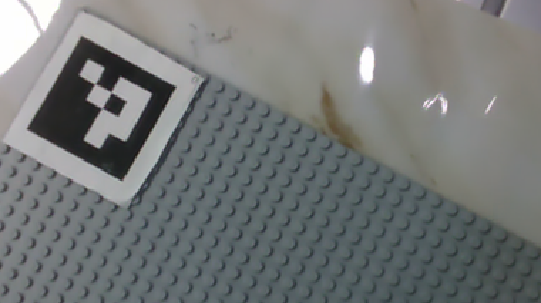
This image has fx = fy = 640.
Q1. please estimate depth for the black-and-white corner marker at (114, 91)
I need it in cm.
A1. 29.5cm

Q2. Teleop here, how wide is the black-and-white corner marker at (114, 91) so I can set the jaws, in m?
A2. 0.066m

